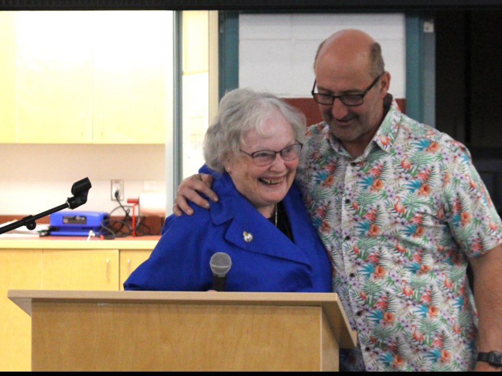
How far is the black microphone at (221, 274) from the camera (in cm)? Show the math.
Opposite edges: (220, 251), (220, 291)
Real size across the view ~ 7.2 cm
Size in pixels = 291 - 251 = 40 px
Focal length ~ 1560 px
Depth = focal length * real size / size in pixels = 1560 * 7.2 / 40 = 280.8 cm
